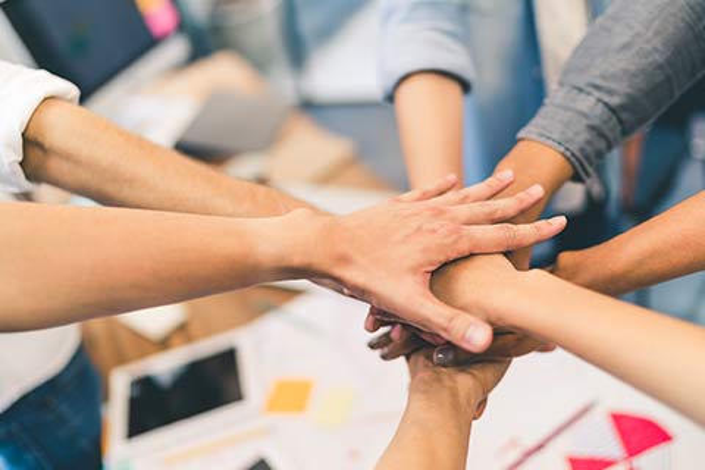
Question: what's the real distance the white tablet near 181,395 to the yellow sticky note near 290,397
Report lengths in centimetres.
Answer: approximately 14.9 cm

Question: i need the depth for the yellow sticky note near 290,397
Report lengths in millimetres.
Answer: approximately 1395 mm

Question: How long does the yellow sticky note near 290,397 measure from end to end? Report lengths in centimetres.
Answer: approximately 6.6 cm

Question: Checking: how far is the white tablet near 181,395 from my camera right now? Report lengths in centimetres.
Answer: approximately 141.0 cm

